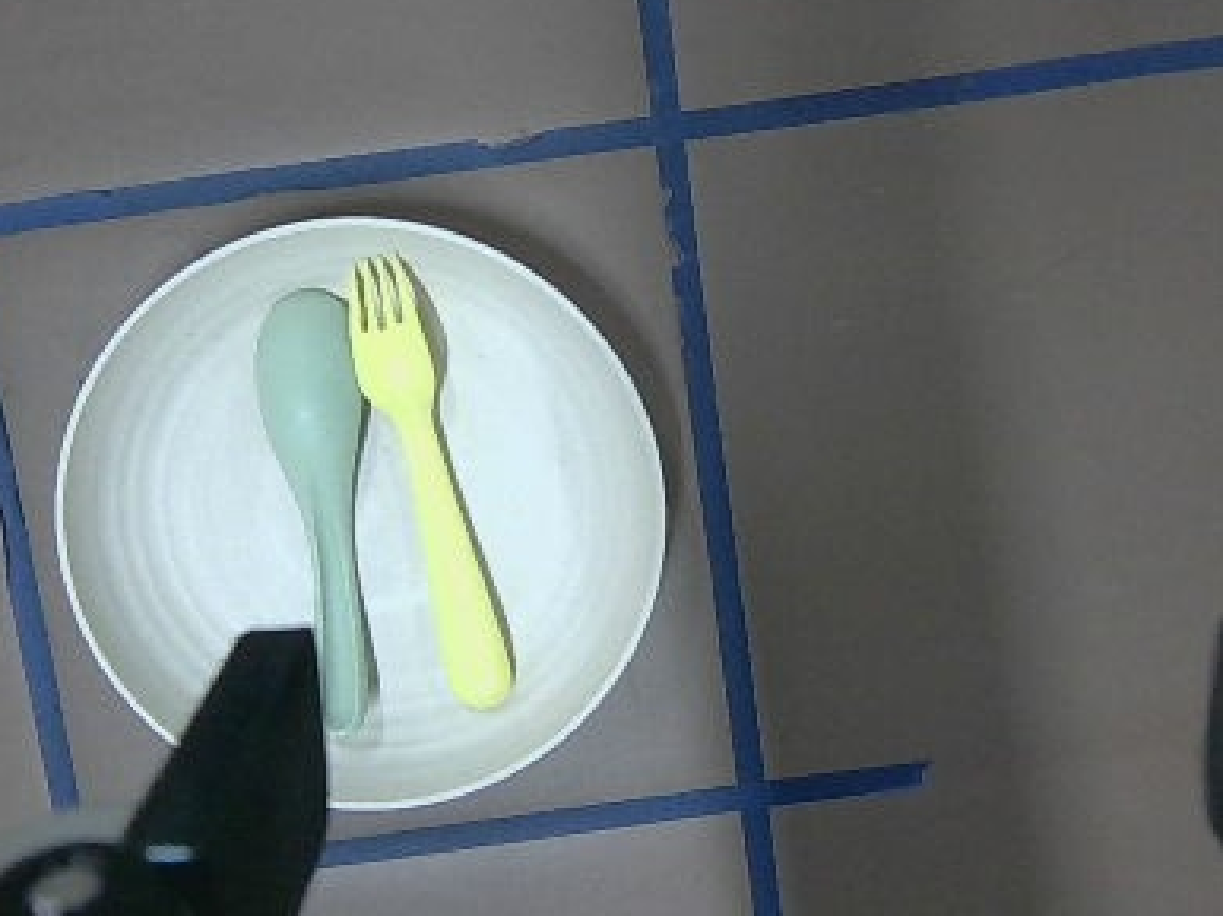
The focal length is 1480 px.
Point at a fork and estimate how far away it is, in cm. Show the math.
Location: (388, 337)
Opposite edges: (367, 258), (484, 708)
Span in pixels = sqrt((484 - 367)^2 + (708 - 258)^2) = 465 px
True span: about 15.6 cm
Distance from the camera = focal length * true span / span in pixels = 1480 * 15.6 / 465 = 49.7 cm
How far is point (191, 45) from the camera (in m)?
0.485
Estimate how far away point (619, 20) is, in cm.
48.6
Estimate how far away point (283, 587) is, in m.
0.507
